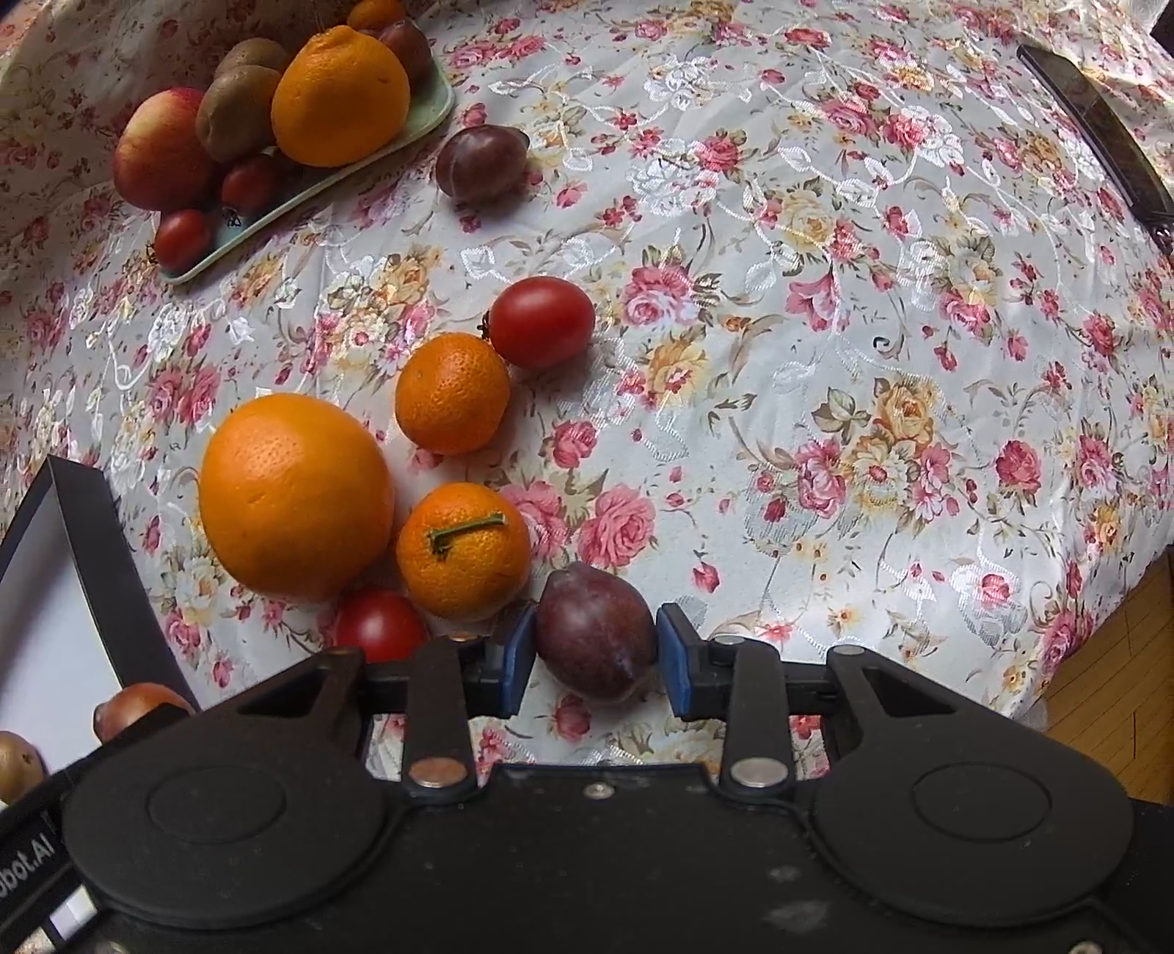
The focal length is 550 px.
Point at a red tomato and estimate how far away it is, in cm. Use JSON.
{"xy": [544, 319], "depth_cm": 17.0}
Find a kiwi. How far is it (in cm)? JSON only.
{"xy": [234, 127], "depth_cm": 17.3}
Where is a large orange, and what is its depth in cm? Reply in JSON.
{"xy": [295, 481], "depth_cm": 13.5}
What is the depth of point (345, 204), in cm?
21.6
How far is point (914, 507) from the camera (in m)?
0.18
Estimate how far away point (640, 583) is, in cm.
17.9
